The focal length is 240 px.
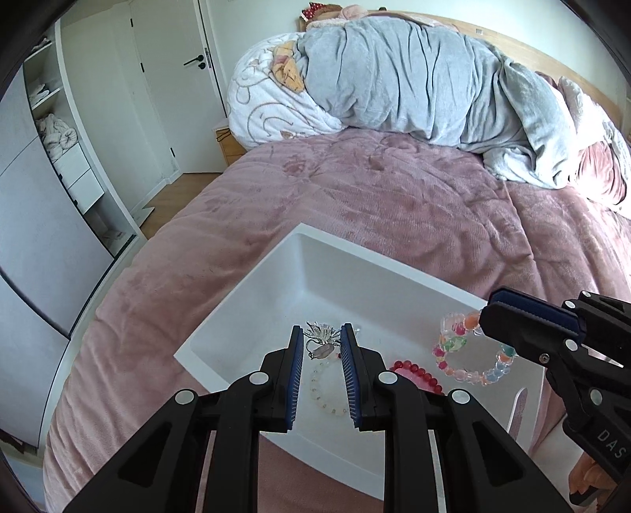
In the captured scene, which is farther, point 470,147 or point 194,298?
point 470,147

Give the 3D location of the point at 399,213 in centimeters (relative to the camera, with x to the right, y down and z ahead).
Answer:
(14.6, -10.5, 41.0)

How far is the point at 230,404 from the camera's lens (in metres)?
0.06

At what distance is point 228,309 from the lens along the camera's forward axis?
0.20 m

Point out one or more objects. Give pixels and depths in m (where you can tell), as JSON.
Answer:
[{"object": "red bead bracelet", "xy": [418, 375]}, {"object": "multicoloured bead bracelet", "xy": [469, 355]}, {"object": "pale bead bracelet", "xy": [327, 394]}, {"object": "white box", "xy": [315, 257], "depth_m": 0.263}, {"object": "silver brooch", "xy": [321, 333], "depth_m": 0.122}, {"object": "pink bedspread", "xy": [394, 197], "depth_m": 0.437}]

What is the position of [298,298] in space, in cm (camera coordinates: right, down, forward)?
(-2.5, 3.4, 31.1)

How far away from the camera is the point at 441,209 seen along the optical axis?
1.345 feet

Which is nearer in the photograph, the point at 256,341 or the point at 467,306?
the point at 467,306

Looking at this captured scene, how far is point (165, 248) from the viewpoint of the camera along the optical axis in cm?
34.6

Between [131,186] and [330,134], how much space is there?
6.294ft

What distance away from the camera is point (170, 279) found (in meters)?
0.31

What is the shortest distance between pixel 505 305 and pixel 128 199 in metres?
2.36

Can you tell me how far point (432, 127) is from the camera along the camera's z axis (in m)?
0.55

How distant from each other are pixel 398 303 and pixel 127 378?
0.34 m

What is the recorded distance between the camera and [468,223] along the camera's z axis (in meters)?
0.38

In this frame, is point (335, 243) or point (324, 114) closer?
point (335, 243)

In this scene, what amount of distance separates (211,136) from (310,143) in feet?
4.69

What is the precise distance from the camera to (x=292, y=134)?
630 millimetres
